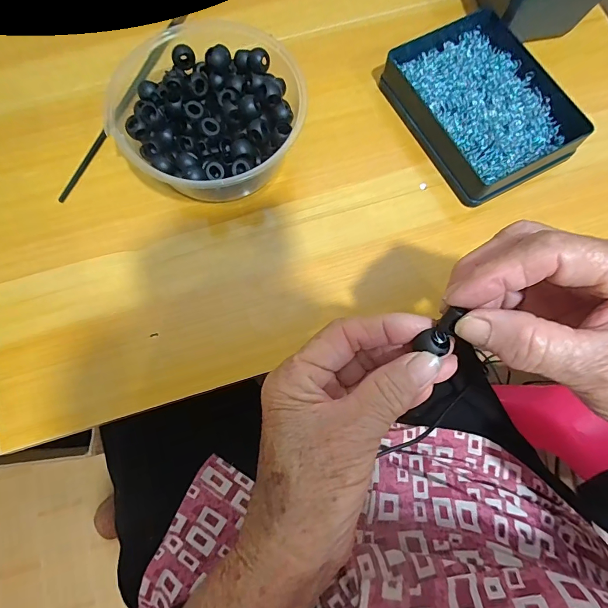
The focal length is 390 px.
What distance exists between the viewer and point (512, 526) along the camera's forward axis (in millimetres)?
267

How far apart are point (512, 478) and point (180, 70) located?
424 millimetres

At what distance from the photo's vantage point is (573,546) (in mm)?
279

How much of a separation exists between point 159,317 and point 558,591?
0.985 ft

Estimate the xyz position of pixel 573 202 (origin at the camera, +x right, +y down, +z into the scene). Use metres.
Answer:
(0.232, -0.088, 0.333)

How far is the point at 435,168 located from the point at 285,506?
0.286 m

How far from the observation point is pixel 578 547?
279 millimetres

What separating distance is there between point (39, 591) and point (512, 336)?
92.7 centimetres

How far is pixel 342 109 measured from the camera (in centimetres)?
34.1

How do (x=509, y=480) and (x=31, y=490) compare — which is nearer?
(x=509, y=480)

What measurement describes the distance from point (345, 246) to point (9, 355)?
267 mm

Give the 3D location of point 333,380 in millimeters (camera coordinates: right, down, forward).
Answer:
(15, 40, 199)

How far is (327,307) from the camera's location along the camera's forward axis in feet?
0.976

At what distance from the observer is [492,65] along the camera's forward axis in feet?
1.098

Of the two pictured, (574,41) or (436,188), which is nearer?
(436,188)

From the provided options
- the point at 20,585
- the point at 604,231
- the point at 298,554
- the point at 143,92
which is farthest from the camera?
the point at 20,585

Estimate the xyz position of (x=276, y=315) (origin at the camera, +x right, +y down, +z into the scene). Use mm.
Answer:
(-21, 9, 296)

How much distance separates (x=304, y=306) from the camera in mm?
297

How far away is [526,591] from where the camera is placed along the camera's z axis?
0.208 metres

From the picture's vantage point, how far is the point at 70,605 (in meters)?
0.691

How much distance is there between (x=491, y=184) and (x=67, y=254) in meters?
0.339

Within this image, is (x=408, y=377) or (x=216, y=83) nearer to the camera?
(x=408, y=377)

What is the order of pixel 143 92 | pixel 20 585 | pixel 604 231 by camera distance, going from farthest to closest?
pixel 20 585 → pixel 604 231 → pixel 143 92
